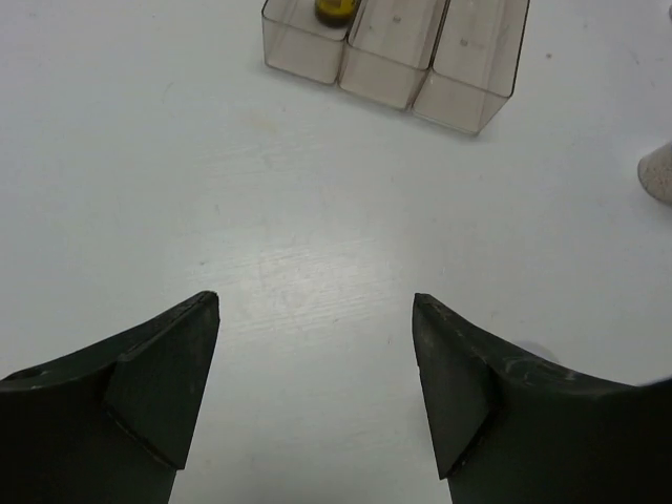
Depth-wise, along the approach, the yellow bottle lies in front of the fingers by 382 mm.
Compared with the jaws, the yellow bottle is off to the right.
